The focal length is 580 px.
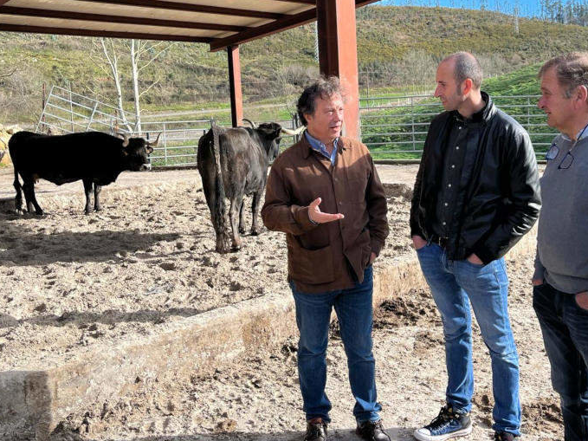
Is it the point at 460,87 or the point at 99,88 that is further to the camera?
the point at 99,88

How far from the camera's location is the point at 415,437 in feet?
8.87

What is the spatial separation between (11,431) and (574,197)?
2742mm

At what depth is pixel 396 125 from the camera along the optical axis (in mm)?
15906

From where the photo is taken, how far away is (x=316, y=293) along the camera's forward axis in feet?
8.53

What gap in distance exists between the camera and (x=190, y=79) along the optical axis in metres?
59.1

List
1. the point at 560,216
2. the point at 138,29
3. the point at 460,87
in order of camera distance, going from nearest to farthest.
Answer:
the point at 560,216
the point at 460,87
the point at 138,29

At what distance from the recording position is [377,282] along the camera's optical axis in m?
4.42

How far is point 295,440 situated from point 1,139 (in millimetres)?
18236

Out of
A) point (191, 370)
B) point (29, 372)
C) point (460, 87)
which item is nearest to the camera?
point (460, 87)

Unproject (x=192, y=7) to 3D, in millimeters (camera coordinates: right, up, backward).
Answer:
(-1628, 3452, -9487)

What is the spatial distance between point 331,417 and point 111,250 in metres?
4.14

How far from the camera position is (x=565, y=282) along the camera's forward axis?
2.06 metres

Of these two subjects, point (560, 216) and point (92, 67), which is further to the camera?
point (92, 67)

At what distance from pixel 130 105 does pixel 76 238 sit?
44.5m

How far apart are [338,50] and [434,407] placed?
2910 millimetres

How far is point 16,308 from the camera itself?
444cm

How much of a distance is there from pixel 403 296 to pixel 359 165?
215 centimetres

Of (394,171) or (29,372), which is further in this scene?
(394,171)

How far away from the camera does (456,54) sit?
8.07 ft

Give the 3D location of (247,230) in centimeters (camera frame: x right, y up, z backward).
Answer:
(-60, -14, -757)

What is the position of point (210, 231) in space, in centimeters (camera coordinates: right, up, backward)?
(-105, -14, -739)

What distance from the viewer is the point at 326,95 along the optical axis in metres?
2.54
